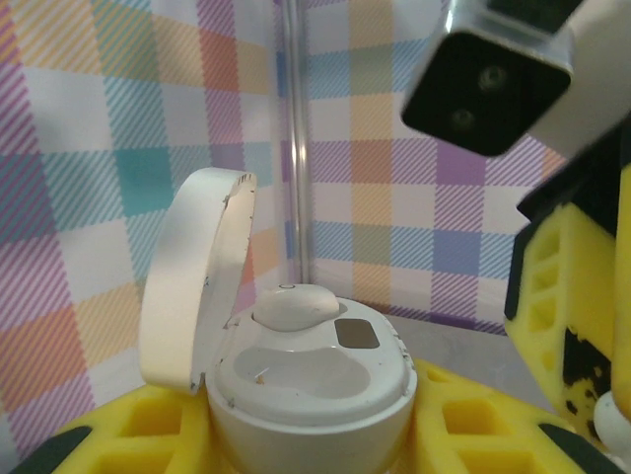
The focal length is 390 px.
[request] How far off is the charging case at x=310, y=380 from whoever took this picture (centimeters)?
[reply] 6.6
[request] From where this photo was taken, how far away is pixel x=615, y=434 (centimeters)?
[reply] 7.9
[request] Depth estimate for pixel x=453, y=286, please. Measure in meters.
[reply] 0.776
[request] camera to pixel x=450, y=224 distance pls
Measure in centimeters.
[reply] 75.1
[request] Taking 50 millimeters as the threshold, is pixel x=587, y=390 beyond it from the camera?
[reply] yes
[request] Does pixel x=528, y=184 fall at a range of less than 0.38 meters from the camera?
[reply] no
